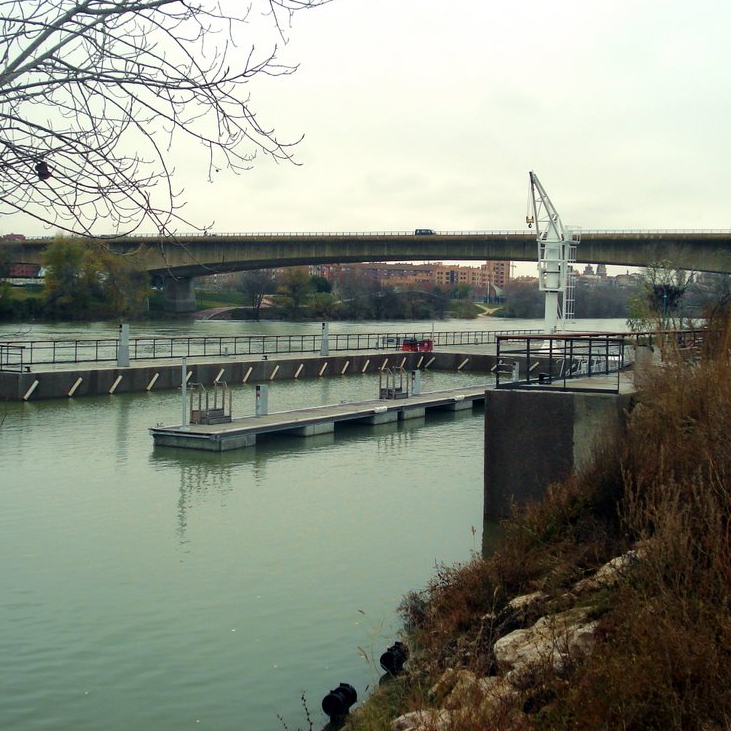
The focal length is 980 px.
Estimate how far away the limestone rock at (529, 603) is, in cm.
904.7
